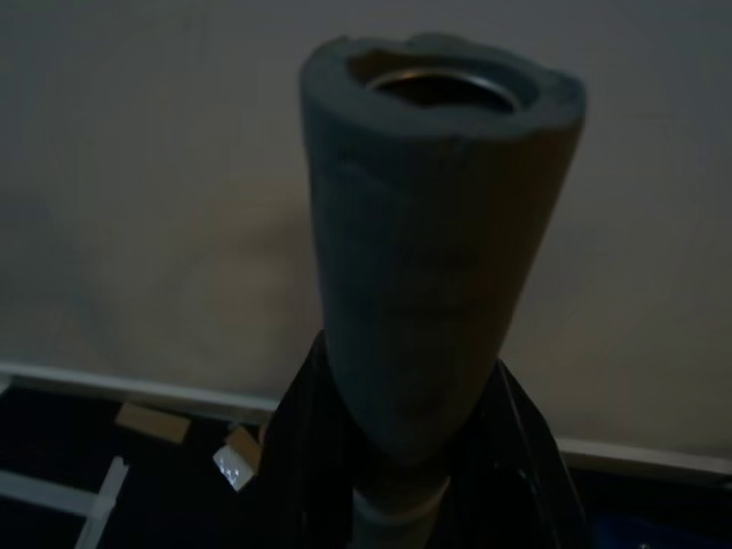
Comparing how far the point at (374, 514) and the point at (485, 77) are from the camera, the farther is the point at (374, 514).
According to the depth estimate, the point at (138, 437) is 54 centimetres from the camera.
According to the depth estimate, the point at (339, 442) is 6 centimetres from the camera.
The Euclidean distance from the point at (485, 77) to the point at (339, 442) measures 5 centimetres.
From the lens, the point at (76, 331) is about 43 centimetres away.
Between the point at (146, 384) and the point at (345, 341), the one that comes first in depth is the point at (345, 341).
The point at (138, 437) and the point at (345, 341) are 57 centimetres apart.
